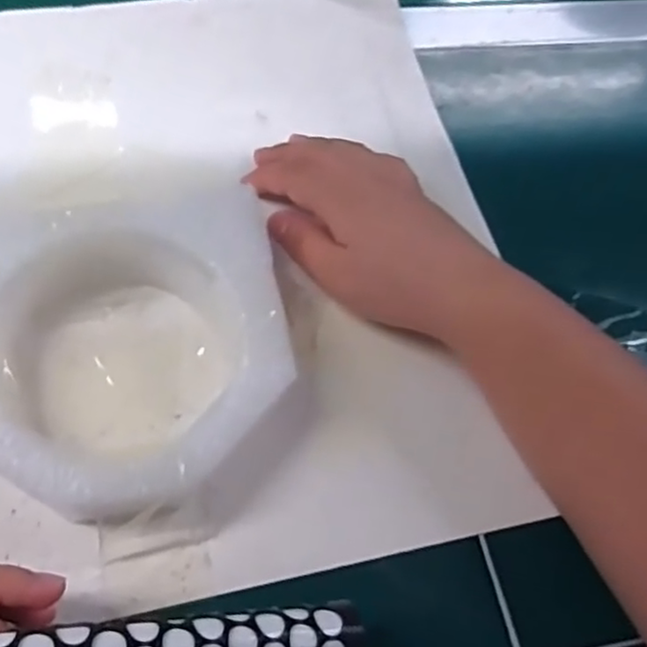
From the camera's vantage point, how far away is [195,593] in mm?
264

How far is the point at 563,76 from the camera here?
1.512 feet

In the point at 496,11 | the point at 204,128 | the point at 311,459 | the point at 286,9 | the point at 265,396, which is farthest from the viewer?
the point at 496,11

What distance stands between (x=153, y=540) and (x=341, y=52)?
30.6 cm

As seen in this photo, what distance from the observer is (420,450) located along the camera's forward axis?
315 millimetres

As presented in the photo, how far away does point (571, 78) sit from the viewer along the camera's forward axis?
0.46 m

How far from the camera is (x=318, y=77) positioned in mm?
406

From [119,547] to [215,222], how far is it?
14.9 cm

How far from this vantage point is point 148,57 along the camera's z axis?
387mm

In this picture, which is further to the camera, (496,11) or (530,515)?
(496,11)

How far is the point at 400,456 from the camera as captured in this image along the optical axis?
12.30 inches

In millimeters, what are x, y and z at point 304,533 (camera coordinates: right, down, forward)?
(-10, 92, 287)

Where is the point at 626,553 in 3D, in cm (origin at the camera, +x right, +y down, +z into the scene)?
(12.1, 9.6, 29.3)

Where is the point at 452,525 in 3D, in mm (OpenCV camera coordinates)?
(55, 91, 305)

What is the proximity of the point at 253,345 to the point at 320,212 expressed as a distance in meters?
0.08

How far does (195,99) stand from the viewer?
38.5cm

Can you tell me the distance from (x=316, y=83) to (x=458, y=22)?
0.399 feet

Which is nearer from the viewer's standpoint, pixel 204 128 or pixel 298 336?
pixel 298 336

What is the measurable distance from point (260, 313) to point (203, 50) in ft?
0.66

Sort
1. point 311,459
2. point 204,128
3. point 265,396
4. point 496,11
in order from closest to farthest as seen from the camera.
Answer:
point 265,396 < point 311,459 < point 204,128 < point 496,11

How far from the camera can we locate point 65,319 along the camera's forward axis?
29.9 cm

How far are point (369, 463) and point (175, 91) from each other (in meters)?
0.24
